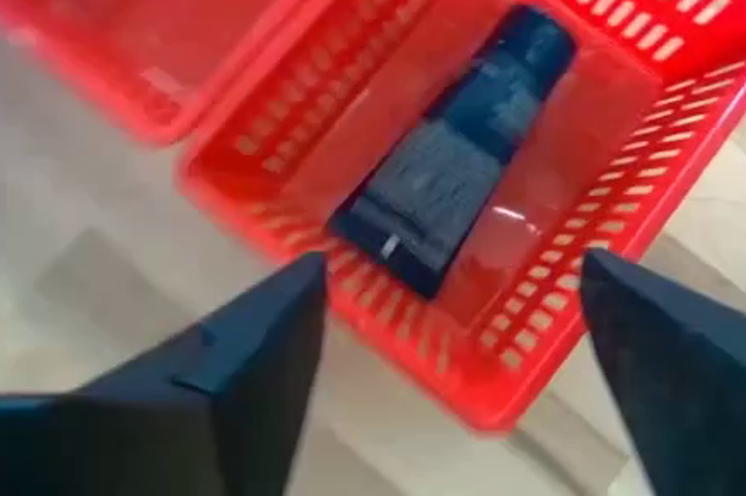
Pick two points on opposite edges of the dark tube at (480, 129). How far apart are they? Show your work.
Real size ≈ 10.2 cm
Opposite edges: (377, 263), (561, 26)
Size in pixels = √((561 − 377)² + (263 − 26)²) = 300 px
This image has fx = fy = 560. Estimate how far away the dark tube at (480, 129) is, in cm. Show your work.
Depth = focal length × real size ÷ size in pixels = 560 × 10.2 ÷ 300 = 19.0 cm
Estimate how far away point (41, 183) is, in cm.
20.5
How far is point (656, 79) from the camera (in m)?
0.211
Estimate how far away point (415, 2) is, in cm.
20.0
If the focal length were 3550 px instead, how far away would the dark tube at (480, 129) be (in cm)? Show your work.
Depth = focal length × real size ÷ size in pixels = 3550 × 10.2 ÷ 300 = 120.7 cm
